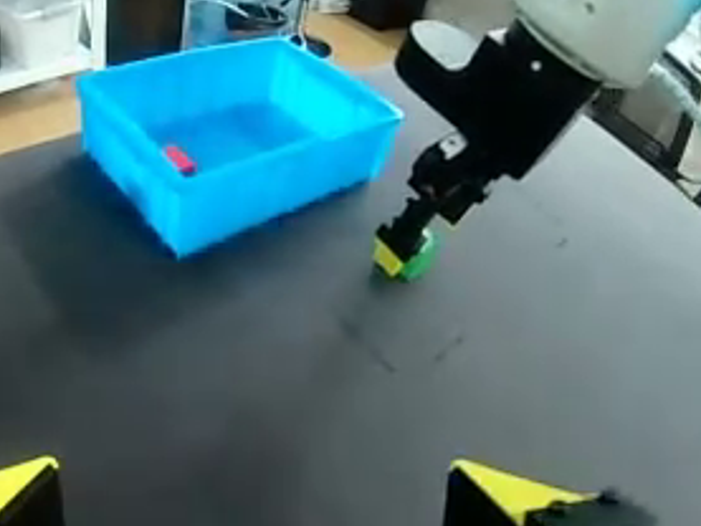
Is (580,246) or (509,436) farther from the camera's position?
(580,246)

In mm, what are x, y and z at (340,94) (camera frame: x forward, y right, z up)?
(482, -6, 157)

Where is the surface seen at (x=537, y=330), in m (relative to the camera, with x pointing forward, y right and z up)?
(0.412, 0.153, -0.053)

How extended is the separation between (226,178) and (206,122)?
175mm

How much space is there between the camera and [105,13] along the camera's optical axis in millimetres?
1692

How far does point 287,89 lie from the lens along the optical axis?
20.58 inches

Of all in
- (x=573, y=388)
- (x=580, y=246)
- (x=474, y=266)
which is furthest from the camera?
(x=580, y=246)

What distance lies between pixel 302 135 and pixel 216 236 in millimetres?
178

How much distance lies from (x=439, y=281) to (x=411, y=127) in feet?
0.79

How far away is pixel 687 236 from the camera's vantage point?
0.65 metres

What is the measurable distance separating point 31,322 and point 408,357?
0.809 feet

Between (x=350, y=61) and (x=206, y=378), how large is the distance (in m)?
2.39

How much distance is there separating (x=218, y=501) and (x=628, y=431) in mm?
310

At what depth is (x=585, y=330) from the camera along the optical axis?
0.43 meters

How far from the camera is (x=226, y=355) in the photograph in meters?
0.32

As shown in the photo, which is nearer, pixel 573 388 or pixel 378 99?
pixel 573 388

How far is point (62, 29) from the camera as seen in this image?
150.7 centimetres

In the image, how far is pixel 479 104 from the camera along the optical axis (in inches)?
11.31

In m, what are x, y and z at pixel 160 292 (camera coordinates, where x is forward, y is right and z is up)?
(0.334, -0.124, -0.019)

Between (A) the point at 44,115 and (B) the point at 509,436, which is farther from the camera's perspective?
(A) the point at 44,115

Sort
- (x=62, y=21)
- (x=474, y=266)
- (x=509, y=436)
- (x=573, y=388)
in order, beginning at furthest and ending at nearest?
(x=62, y=21), (x=474, y=266), (x=573, y=388), (x=509, y=436)

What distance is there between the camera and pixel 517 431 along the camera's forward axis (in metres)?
0.34

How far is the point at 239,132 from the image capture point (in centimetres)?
48.4
